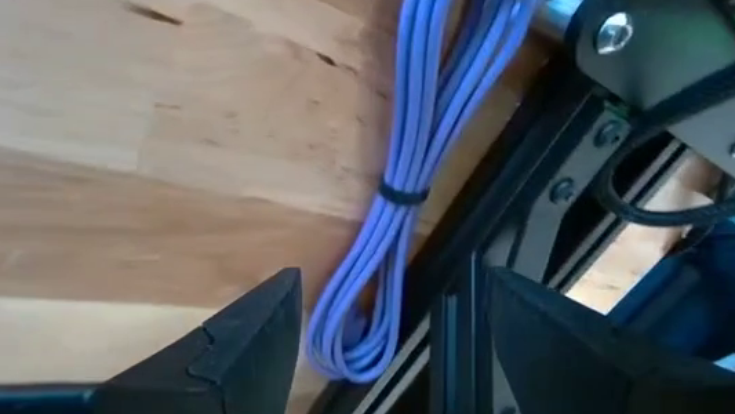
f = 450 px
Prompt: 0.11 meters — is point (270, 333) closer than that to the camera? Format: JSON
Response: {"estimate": true}

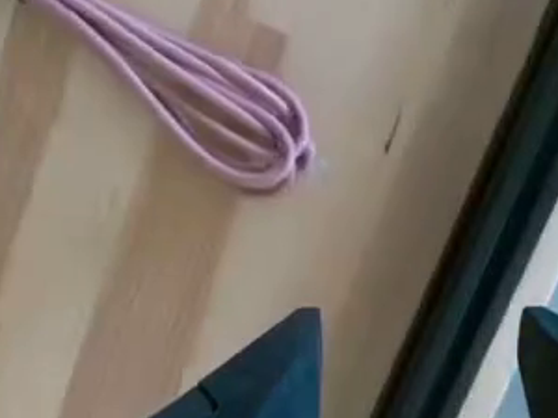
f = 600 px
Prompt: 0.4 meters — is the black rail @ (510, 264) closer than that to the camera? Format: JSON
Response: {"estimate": true}

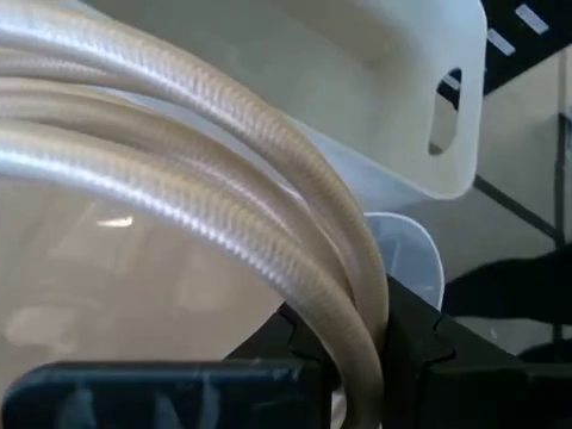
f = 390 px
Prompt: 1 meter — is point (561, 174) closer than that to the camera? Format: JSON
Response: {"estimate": false}

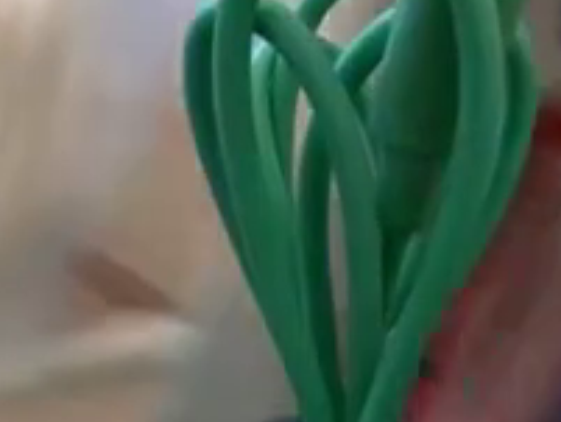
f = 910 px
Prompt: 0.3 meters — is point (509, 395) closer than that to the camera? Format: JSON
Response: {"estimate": true}

